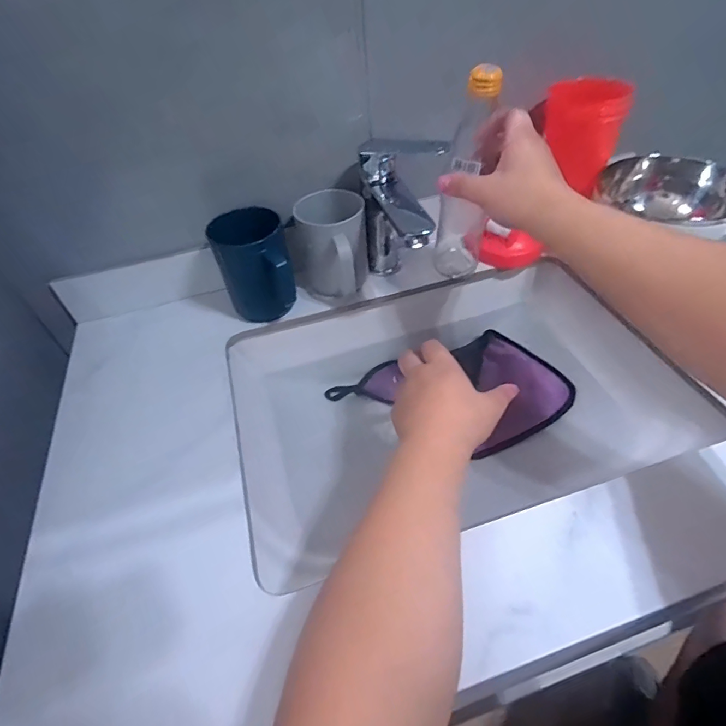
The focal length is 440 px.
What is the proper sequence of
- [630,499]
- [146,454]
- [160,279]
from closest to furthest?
[630,499]
[146,454]
[160,279]

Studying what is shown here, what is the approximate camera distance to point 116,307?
569 millimetres

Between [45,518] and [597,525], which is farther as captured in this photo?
[45,518]

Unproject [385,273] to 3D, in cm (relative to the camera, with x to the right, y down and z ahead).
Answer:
(3.0, -11.9, 58.4)

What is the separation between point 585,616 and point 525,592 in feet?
0.135

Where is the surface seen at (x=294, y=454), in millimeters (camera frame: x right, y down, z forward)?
(-80, 106, 509)

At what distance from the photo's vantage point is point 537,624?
0.304m

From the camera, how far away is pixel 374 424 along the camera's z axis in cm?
56.3

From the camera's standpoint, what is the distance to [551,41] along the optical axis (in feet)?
1.809

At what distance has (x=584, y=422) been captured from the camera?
51.1 centimetres

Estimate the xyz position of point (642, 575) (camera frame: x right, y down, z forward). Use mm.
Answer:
(204, 155, 319)

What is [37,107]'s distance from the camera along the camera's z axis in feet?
1.463

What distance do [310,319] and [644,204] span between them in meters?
0.448

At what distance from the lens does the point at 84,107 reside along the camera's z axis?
0.470 meters

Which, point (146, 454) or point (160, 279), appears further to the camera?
point (160, 279)

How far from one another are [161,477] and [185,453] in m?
0.033

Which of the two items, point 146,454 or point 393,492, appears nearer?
point 393,492

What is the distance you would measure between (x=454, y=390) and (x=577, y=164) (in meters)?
0.345

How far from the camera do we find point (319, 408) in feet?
1.881

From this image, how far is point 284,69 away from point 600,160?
0.382 metres

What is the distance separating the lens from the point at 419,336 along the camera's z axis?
0.610 metres

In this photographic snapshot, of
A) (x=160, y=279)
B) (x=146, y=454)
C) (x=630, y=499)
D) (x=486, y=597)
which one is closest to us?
(x=486, y=597)

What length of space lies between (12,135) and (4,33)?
0.086 meters
